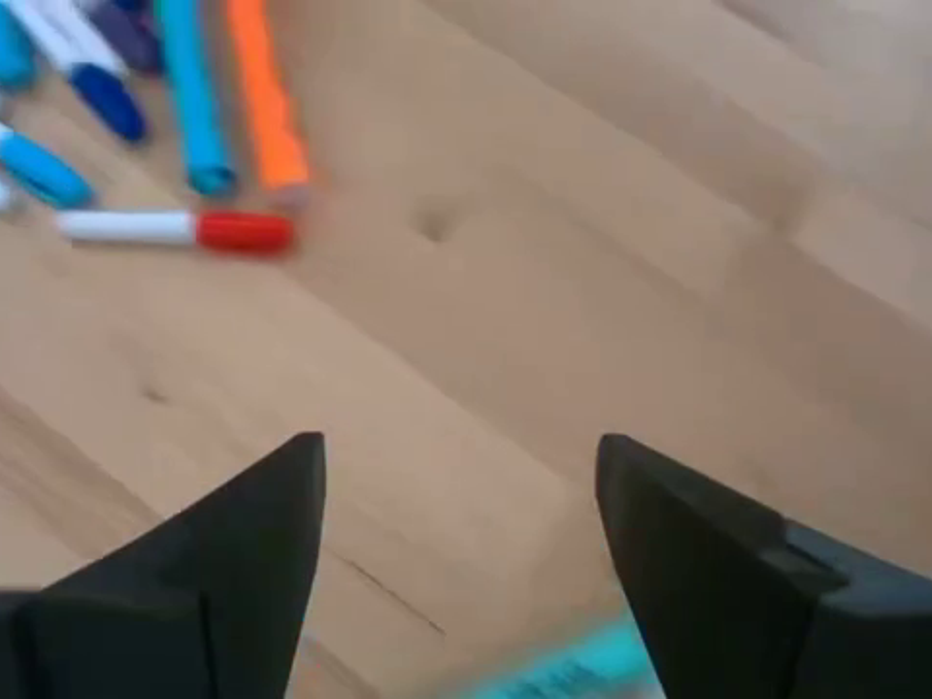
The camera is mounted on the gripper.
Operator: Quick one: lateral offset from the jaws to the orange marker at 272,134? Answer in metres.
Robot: left 0.065
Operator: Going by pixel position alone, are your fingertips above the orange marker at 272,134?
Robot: no
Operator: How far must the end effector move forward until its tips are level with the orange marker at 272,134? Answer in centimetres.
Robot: 16.6
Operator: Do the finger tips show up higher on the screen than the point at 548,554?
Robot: yes
